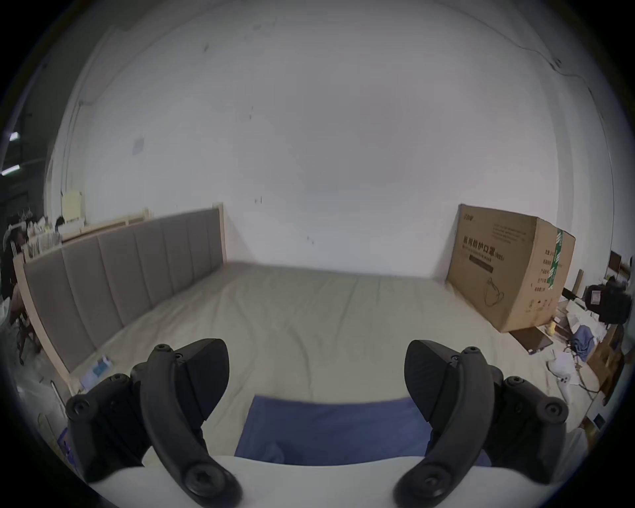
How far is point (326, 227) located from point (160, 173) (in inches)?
55.01

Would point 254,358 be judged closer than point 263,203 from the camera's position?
Yes

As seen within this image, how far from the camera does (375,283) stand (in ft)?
3.173

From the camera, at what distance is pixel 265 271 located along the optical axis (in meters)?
1.065

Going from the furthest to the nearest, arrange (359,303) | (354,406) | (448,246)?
(448,246)
(359,303)
(354,406)

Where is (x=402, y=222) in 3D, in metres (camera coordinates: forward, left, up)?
(1.022, -0.496, 0.188)

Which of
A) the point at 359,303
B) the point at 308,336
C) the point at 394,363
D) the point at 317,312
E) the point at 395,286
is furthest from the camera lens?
the point at 395,286

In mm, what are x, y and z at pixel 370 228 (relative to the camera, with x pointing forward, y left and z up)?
(1054, -304, 155)

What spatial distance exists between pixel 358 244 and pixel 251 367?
2.840 ft

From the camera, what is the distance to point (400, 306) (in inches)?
29.41

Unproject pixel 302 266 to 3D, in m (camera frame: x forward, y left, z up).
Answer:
(1.165, 0.094, -0.070)

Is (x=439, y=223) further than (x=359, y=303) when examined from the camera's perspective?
Yes

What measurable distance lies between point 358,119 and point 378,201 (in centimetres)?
49.4

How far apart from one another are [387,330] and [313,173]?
870 mm

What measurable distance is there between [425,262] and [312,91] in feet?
4.156

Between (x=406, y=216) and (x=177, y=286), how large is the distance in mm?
1280

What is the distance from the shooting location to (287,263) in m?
1.168

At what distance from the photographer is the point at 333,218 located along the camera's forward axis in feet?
3.480

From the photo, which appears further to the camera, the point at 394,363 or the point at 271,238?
the point at 271,238

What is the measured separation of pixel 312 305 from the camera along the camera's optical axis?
742 mm

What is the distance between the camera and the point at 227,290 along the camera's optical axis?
2.635 feet

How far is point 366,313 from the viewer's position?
27.37 inches

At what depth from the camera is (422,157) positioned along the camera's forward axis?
2.935ft
